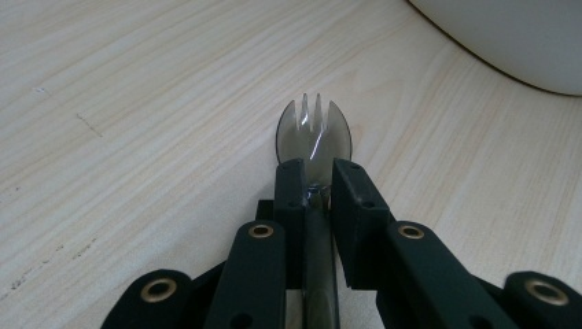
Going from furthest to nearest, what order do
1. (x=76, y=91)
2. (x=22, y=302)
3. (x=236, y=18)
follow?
1. (x=236, y=18)
2. (x=76, y=91)
3. (x=22, y=302)

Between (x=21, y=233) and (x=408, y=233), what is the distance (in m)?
0.126

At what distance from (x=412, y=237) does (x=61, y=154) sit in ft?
0.436

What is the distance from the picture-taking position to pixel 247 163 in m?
0.122

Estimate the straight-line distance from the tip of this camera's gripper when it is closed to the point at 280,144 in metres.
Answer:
0.020

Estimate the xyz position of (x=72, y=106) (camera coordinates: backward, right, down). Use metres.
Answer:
(-0.133, -0.098, -0.026)

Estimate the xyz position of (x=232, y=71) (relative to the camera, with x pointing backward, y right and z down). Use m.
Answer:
(-0.150, -0.029, -0.047)

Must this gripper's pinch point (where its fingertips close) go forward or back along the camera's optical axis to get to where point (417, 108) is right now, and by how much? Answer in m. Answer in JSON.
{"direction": "forward", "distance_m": 0.031}

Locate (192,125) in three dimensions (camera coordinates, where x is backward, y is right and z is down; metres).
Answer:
(-0.131, -0.043, -0.017)

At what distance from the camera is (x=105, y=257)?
0.100 m

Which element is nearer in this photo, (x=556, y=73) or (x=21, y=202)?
(x=21, y=202)

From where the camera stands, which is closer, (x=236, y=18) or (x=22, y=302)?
(x=22, y=302)

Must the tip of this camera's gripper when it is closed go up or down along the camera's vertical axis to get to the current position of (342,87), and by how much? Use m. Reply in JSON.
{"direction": "up", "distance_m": 0.045}

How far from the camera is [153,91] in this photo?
14.0cm

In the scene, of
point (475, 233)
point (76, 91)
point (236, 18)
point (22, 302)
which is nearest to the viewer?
point (22, 302)

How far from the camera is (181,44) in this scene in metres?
0.160

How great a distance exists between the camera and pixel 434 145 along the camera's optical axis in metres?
0.133

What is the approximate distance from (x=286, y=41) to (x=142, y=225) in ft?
0.392

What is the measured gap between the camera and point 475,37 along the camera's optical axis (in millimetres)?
161

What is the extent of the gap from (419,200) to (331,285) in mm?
59

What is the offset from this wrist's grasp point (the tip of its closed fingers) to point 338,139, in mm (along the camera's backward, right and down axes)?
(-2, 8, -16)

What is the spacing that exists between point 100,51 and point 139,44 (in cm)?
1.9

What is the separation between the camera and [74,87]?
0.139 m

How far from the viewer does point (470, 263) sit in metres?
0.106

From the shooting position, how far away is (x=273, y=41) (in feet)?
0.540

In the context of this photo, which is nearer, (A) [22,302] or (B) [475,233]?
(A) [22,302]

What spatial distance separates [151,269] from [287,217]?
56mm
